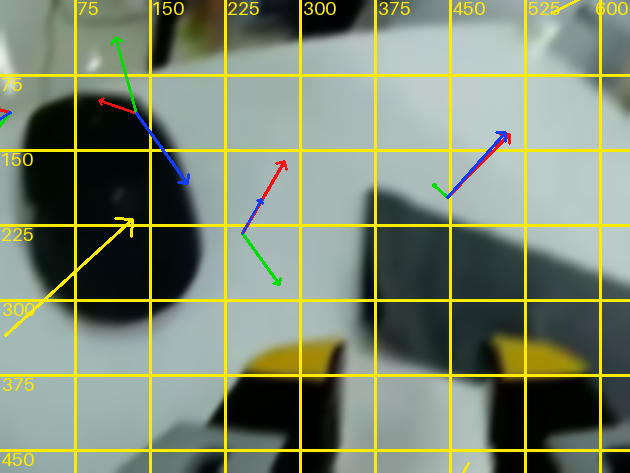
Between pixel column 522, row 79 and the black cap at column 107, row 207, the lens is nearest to the black cap at column 107, row 207.
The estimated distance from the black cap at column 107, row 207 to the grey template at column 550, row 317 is 21 centimeters.
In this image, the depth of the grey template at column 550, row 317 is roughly 18 centimeters.
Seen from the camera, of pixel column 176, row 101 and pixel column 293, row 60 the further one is pixel column 293, row 60.
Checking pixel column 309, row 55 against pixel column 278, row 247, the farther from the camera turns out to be pixel column 309, row 55.
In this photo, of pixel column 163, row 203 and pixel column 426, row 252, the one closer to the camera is pixel column 163, row 203.
